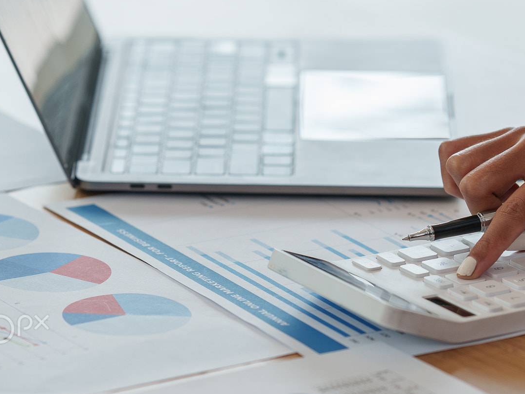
> Where along the depth axis is the white calculator seen at [455, 299], counting from the camera?
A. 308 millimetres
B. 206 millimetres
C. 689 millimetres
D. 460 millimetres
C
> distance from camera to the point at [483, 235]?
A. 717 millimetres
B. 2437 millimetres
C. 1322 millimetres
D. 4493 millimetres
A
> the point at [0, 110] or the point at [24, 252] nearer to camera
A. the point at [24, 252]
B. the point at [0, 110]
A
